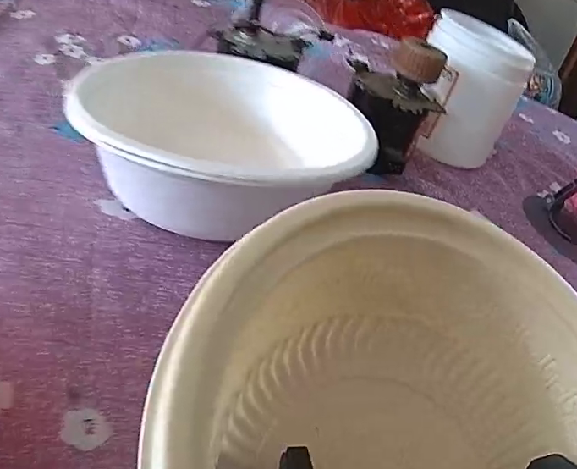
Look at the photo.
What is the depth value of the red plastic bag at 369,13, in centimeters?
110.8 cm

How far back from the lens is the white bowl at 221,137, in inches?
12.0 in

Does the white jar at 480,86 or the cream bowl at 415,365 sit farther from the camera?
the white jar

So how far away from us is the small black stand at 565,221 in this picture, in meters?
0.400 m

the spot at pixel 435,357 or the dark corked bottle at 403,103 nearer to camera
the spot at pixel 435,357

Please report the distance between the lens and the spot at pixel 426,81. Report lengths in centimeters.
33.2 cm

